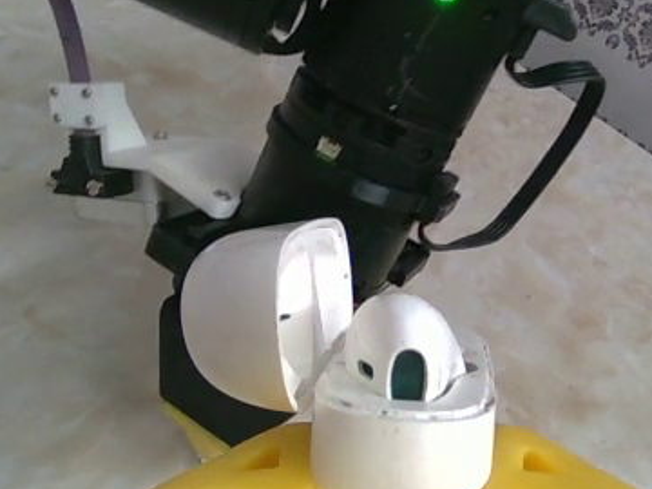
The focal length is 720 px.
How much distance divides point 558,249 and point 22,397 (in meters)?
0.34

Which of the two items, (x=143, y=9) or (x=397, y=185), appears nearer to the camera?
(x=397, y=185)

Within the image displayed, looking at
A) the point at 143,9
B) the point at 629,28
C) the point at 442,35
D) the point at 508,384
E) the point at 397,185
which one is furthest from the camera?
the point at 629,28

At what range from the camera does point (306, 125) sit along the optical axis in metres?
0.21

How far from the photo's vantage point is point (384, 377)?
0.248 feet

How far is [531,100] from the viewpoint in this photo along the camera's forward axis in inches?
24.85

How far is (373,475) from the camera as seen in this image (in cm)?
7.2

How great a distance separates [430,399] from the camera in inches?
2.96

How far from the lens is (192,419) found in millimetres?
256

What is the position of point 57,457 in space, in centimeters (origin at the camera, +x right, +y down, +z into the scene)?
(-10.2, 8.1, 28.6)

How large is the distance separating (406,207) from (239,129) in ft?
0.89

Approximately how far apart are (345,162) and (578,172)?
0.41 meters

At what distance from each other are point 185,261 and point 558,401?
0.822 feet

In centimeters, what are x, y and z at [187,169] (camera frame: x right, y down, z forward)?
(-4.6, -2.5, 24.4)

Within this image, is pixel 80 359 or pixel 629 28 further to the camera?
pixel 629 28

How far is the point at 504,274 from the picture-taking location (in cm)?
44.2

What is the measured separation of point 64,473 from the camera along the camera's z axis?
282 mm

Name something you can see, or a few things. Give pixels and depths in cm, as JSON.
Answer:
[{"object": "open charging case", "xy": [401, 471], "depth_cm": 7.1}]
